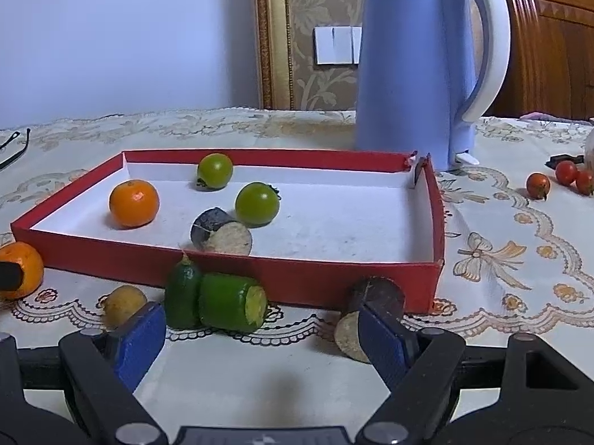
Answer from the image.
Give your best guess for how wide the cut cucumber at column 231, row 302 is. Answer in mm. roughly 38mm
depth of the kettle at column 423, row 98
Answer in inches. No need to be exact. roughly 16in
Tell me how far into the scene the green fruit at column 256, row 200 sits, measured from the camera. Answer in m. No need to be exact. roughly 0.33m
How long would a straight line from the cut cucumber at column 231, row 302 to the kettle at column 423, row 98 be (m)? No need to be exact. roughly 0.31m
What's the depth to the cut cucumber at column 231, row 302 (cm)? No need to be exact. roughly 22cm
